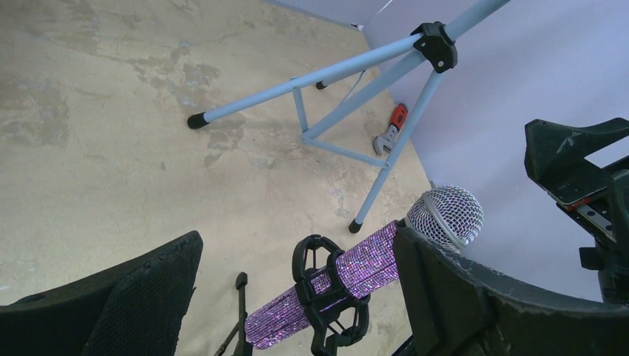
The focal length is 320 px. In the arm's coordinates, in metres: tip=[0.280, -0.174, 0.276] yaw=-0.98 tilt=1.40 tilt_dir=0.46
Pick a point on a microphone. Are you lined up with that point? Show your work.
Microphone: pixel (363, 267)
Spot straight below the gripper: (150, 305)
Gap right in the picture ≈ 0.103 m
Gap up in the picture ≈ 0.016 m
Picture right, in the arm's axes = (cos(yaw), sin(yaw)) = (cos(-0.98), sin(-0.98)) = (0.557, -0.830)
Picture up, in the arm's axes = (-sin(yaw), cos(yaw)) = (0.830, 0.557)
Move = gap right · picture right + gap up · picture up = 0.103 · (0.557, -0.830) + 0.016 · (0.830, 0.557) = (0.071, -0.077) m
New position = tip + move = (0.280, -0.174) + (0.071, -0.077) = (0.351, -0.251) m
Length of the move = √(0.071² + (-0.077)²) = 0.105 m
Lined up (within 0.02 m)? 0.105 ≥ 0.02, so no
